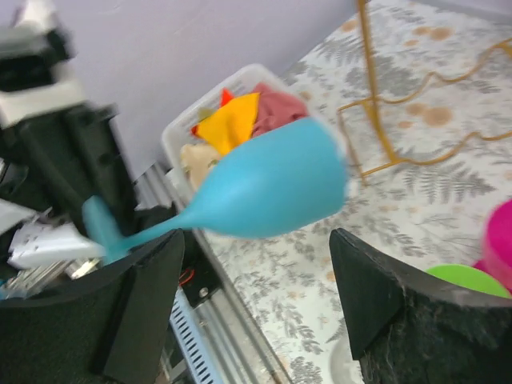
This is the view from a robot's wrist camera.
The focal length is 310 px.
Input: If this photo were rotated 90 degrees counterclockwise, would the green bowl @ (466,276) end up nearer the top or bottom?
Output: Top.
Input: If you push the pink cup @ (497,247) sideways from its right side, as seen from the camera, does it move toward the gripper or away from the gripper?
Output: Toward the gripper.
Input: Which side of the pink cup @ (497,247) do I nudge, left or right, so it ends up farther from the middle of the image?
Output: Left.
